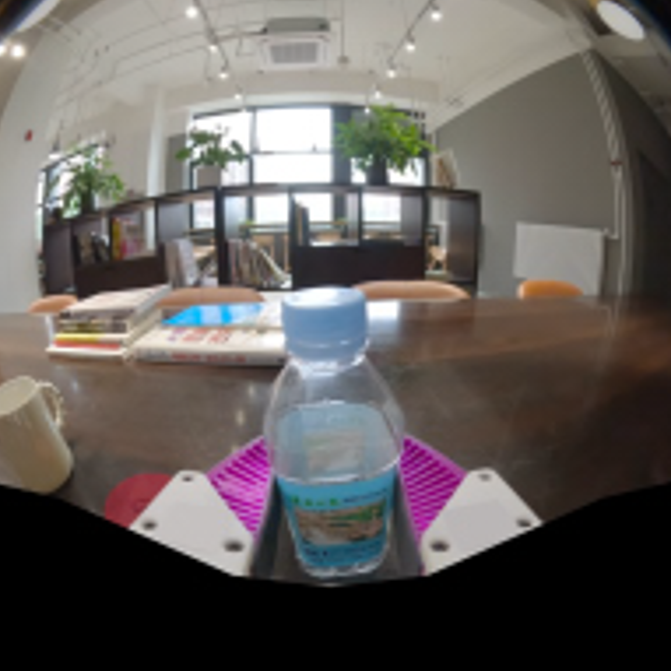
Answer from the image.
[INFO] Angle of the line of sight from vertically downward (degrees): 70°
